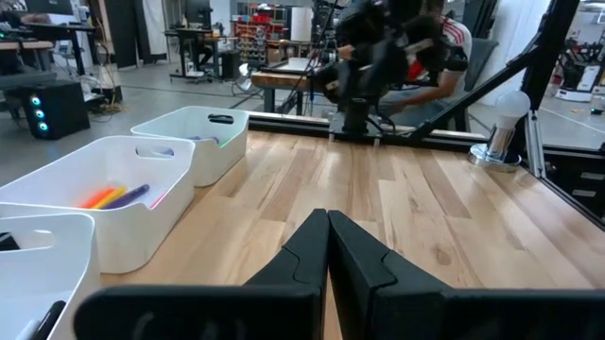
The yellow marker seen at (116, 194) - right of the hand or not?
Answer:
no
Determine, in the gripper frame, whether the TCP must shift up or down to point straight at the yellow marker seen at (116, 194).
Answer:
down
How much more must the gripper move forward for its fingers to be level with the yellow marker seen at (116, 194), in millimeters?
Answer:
298
